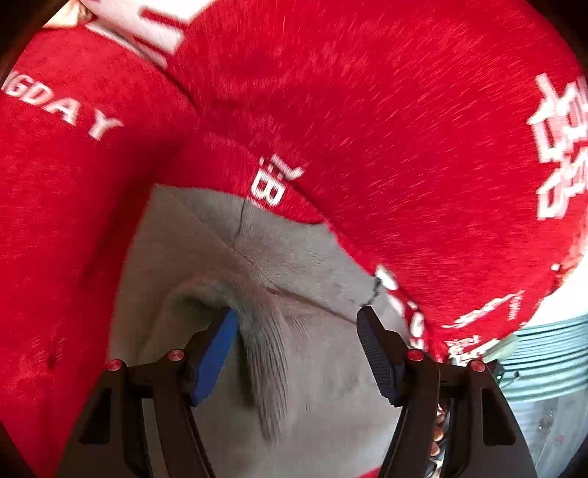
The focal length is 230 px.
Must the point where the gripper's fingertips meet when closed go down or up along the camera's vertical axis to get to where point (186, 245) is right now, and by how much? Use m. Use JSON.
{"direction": "up", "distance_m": 0.038}

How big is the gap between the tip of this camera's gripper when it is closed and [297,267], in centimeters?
8.7

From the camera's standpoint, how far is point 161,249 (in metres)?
0.13

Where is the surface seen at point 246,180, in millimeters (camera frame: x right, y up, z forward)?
(-47, 68, 209)

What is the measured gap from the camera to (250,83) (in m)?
0.16

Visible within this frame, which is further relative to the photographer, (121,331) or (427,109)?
(427,109)

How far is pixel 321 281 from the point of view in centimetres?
23.6

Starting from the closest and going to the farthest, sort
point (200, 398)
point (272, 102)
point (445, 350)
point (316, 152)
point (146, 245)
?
point (200, 398)
point (146, 245)
point (272, 102)
point (316, 152)
point (445, 350)

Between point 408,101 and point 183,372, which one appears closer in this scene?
point 183,372

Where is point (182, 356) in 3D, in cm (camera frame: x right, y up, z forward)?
(-4.4, -4.1, 7.3)

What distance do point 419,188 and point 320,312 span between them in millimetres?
161

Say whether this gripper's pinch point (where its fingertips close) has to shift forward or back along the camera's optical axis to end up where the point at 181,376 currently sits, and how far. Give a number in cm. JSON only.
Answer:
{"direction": "back", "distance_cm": 6.5}

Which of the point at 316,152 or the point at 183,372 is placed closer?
the point at 183,372

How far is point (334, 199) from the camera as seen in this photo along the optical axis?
24.8 centimetres

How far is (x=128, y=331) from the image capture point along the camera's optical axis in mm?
98

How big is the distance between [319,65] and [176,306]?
0.665 ft

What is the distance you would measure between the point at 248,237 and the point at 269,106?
4.68 inches

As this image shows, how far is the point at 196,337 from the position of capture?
0.279 feet

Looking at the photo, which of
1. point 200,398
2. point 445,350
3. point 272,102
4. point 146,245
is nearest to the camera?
point 200,398

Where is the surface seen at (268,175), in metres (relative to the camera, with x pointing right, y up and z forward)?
(-0.028, 0.078, 0.226)

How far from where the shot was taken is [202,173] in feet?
0.61

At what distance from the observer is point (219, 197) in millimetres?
173

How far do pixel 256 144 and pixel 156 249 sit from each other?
5.83 inches

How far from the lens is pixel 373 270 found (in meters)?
0.33

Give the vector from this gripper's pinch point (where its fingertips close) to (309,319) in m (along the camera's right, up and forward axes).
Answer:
(0.013, -0.027, 0.069)

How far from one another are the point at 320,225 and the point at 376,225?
0.07m

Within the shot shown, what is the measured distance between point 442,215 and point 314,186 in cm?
15.3
